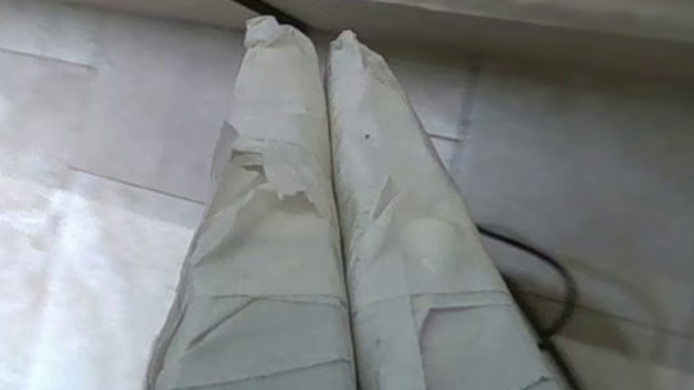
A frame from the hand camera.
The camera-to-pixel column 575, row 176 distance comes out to 1.16 m.
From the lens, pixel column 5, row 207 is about 1.51 m away.
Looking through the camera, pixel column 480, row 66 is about 1.20 m away.
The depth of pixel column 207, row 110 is 1.34 m.
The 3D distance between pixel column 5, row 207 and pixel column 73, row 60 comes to 0.31 m.
